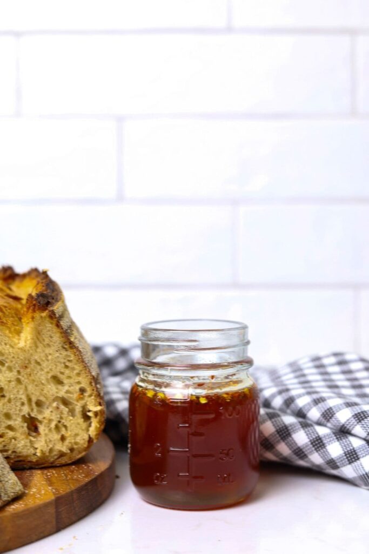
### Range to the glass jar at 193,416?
The camera is 429 mm from the glass jar at 193,416.

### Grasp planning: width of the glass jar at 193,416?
Best guess: 55 mm.

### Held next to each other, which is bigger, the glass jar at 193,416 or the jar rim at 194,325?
I think the glass jar.

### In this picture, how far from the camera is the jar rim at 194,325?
Approximately 473 mm.

